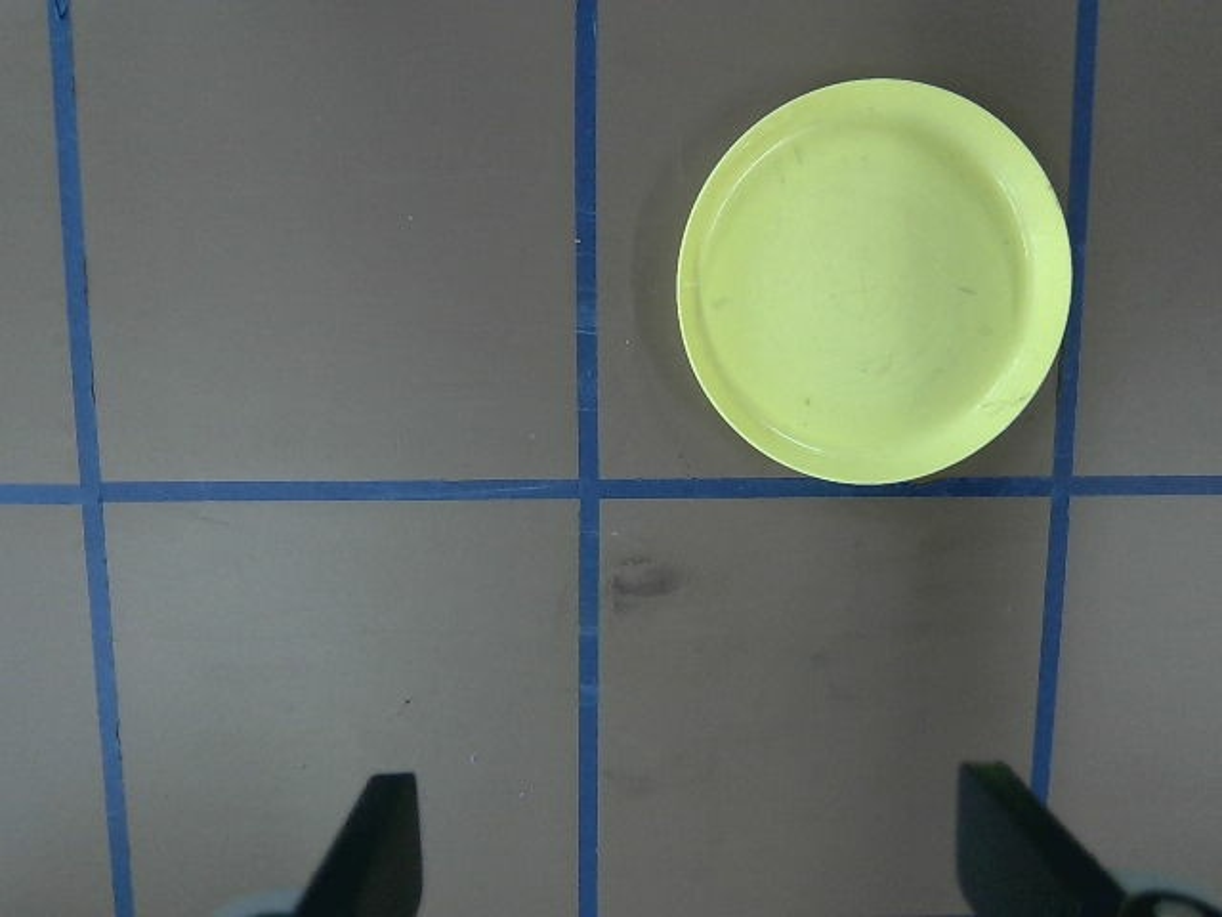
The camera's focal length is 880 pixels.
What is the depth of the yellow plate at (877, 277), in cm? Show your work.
Real span ≈ 18.7 cm
Opposite edges: (874, 79), (874, 484)
Span in pixels = 484 − 79 = 405 px
Distance from the camera = focal length × real span / span in pixels = 880 × 18.7 / 405 = 40.6 cm
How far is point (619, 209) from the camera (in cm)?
42.1
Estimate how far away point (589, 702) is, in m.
0.455
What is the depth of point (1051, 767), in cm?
46.6
